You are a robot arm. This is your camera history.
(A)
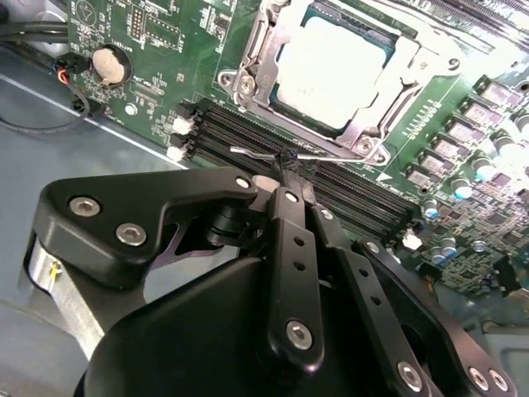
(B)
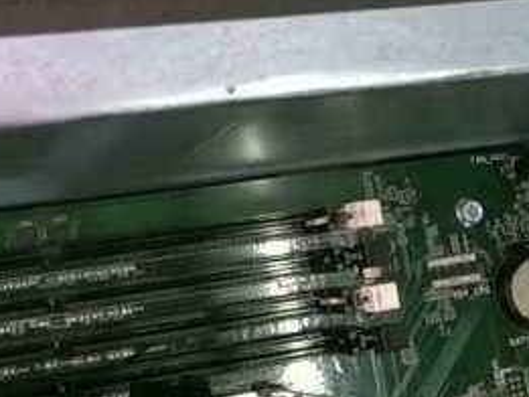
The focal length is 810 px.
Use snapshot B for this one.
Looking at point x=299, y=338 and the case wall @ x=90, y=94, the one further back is point x=299, y=338.
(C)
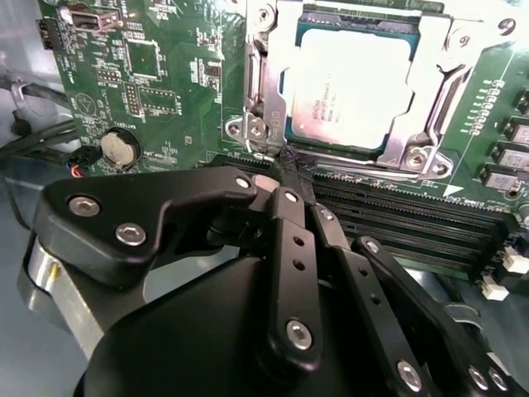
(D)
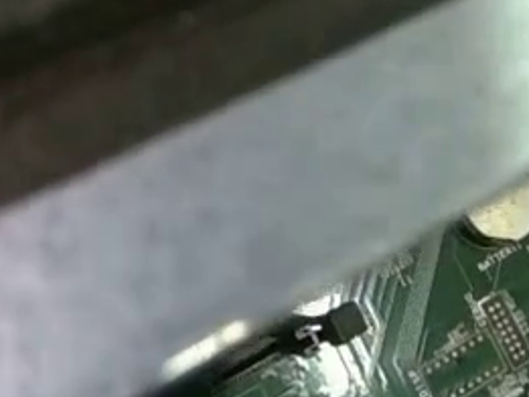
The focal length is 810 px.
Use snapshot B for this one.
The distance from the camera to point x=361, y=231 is 8.3 inches.
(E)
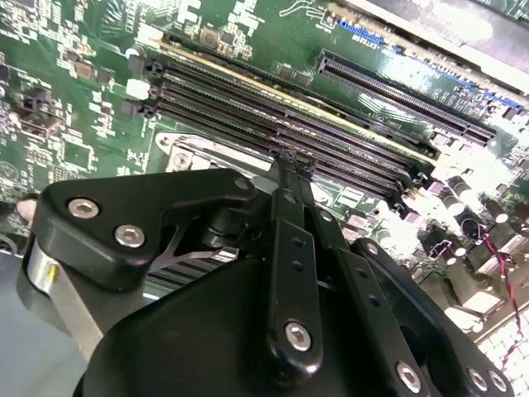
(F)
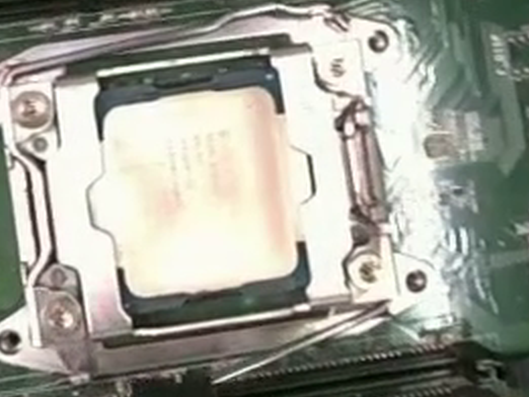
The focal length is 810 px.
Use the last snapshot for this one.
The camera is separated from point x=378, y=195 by 7.5 inches.
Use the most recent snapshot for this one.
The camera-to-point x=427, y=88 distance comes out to 7.7 inches.
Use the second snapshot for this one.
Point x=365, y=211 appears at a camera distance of 8.2 inches.
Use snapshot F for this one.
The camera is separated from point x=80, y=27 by 7.0 inches.
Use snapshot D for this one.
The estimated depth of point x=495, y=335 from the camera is 7.9 inches.
